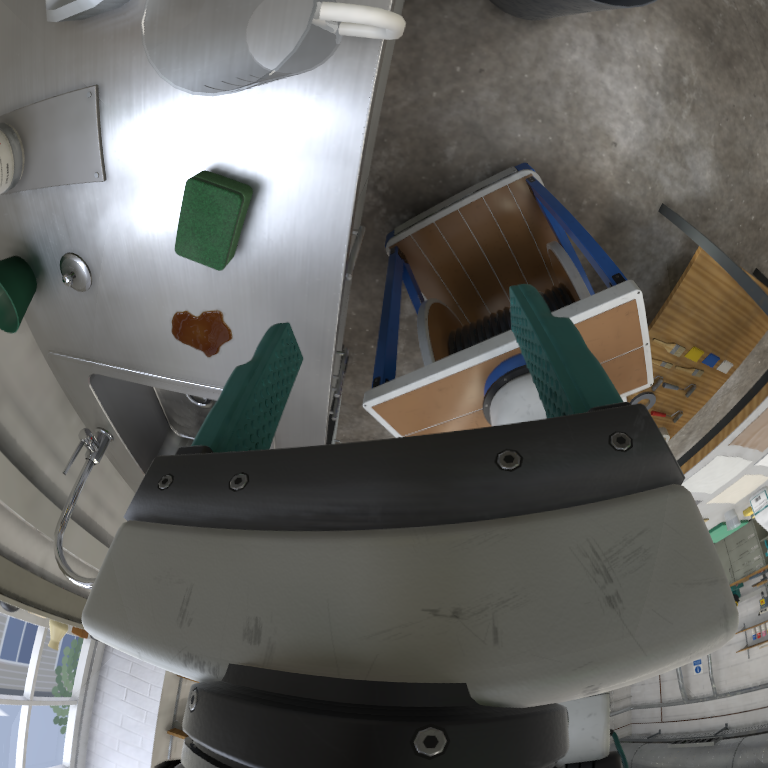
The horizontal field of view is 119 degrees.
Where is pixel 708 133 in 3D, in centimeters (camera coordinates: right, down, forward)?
(118.5, -91.5, 75.5)

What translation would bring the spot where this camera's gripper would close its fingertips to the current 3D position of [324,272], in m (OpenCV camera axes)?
(-0.073, -0.099, 0.245)

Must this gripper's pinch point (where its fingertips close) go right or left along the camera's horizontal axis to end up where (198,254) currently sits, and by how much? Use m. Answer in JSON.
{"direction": "left", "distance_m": 0.205}

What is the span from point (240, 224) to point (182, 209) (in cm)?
6.5

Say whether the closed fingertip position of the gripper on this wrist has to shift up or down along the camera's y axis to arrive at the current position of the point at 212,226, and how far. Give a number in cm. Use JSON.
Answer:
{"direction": "up", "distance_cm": 13.3}

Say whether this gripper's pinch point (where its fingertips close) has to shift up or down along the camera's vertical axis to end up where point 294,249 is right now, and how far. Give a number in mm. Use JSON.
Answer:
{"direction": "up", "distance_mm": 120}

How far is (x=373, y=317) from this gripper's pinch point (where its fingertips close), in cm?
142.9

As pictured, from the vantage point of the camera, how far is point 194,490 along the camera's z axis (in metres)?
0.068

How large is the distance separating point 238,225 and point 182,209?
0.207ft

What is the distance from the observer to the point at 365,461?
0.214 feet

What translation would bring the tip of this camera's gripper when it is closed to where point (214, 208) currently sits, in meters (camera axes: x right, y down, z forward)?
(-0.172, -0.146, 0.159)

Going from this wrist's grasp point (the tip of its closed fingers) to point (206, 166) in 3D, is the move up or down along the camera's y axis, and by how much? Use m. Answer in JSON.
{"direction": "up", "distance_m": 0.197}

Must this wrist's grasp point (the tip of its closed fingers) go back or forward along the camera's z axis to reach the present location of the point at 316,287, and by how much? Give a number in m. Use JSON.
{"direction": "forward", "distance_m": 0.261}

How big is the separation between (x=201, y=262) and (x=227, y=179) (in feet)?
0.312

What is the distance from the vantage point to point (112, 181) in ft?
0.999

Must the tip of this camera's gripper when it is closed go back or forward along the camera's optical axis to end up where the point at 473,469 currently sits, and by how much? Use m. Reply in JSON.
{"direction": "back", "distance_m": 0.092}

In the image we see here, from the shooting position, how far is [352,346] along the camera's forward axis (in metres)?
1.683

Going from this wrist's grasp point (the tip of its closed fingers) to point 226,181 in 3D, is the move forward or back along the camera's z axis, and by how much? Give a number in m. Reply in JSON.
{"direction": "forward", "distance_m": 0.156}

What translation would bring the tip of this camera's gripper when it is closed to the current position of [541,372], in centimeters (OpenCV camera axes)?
(4.1, 2.2, -4.6)

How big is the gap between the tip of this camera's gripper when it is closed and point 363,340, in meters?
1.514
